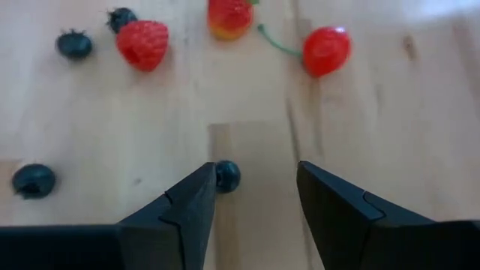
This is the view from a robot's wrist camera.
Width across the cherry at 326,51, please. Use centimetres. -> 2.4 cm.
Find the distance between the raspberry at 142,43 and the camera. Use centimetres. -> 11.4 cm.
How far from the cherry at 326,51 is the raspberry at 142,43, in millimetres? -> 90 mm.
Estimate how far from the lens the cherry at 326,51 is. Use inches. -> 4.9 in.
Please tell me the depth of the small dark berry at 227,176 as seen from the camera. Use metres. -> 0.116 m.
